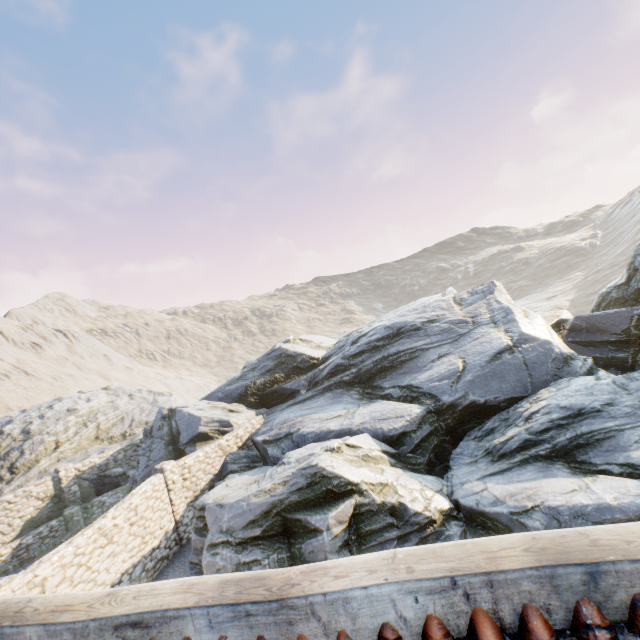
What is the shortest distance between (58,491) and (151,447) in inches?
210

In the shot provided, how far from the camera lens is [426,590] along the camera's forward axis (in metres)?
1.31

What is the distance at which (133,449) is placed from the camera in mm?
20234

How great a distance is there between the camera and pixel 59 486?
17.1 m

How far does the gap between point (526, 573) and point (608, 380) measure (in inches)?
465

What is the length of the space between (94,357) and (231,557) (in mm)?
84094

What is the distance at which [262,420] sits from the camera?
18.2 metres

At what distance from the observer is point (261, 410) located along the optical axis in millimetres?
20172

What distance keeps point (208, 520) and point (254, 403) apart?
38.7 feet

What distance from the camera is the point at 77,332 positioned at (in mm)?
79062

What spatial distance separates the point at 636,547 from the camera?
48.4 inches

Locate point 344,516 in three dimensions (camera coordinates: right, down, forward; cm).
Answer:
(63, 503, 820)

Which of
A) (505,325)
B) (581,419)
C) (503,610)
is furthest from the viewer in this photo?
(505,325)

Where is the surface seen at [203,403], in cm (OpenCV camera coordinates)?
(-724, 519, 1989)

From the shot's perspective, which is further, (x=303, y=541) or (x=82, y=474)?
(x=82, y=474)

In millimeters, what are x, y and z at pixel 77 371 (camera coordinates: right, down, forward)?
(-49921, 10602, 65875)

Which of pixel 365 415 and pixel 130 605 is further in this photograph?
pixel 365 415

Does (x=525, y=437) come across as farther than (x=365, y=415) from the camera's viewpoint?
No

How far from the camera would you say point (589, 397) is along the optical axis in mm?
9477

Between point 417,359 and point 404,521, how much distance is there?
8.24 metres

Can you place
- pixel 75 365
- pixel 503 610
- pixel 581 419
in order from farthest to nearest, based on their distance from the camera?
1. pixel 75 365
2. pixel 581 419
3. pixel 503 610

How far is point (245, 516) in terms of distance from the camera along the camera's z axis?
854 centimetres

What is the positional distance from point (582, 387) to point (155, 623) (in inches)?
492
